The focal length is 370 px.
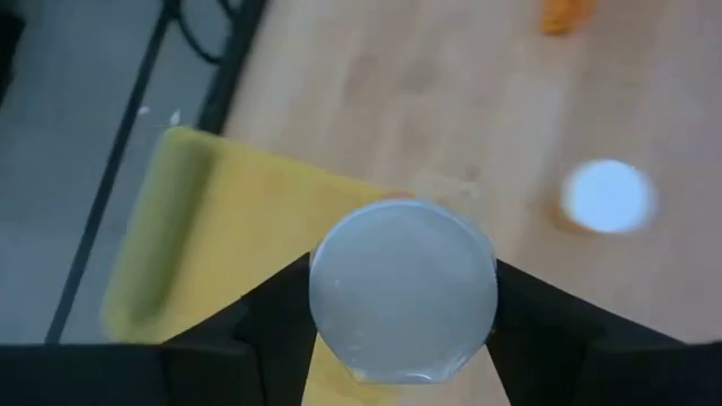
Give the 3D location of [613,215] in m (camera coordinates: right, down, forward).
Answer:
(0.149, 0.006, 0.216)

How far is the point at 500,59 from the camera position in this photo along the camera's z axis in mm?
308

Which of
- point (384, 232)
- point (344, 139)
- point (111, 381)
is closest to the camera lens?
point (111, 381)

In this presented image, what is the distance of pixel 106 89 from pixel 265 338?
1903mm

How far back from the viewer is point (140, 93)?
4.739 ft

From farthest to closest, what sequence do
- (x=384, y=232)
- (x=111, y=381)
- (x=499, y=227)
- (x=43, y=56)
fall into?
(x=43, y=56) → (x=499, y=227) → (x=384, y=232) → (x=111, y=381)

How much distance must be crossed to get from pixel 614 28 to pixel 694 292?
0.683 feet

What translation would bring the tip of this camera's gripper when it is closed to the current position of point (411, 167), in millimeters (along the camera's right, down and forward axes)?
(31, -53, 208)

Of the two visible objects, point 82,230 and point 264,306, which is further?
point 82,230

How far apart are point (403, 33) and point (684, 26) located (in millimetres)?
216

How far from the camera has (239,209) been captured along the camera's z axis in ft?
1.17

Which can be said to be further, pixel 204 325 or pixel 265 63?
pixel 265 63

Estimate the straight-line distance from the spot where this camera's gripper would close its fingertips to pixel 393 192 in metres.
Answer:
0.21

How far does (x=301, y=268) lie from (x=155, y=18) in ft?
6.03

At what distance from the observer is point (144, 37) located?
4.952 ft

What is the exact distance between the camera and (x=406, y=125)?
0.32 m

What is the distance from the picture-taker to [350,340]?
0.282ft

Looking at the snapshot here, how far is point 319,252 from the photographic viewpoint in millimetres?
88

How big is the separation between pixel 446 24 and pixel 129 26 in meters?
1.73

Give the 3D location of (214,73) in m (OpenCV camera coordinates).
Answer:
(-0.147, -0.131, 0.358)

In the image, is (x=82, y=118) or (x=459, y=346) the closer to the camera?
(x=459, y=346)

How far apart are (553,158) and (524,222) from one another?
0.184ft

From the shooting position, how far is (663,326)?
25.8cm

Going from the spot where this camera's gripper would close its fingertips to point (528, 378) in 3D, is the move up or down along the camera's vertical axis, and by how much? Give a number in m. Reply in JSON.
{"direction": "down", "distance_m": 0.017}

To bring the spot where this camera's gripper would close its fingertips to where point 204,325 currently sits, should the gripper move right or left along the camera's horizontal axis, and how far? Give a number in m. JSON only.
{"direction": "left", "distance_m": 0.039}

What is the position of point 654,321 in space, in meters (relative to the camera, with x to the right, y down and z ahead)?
(0.209, 0.083, 0.260)

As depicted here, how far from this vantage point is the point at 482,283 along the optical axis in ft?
0.28
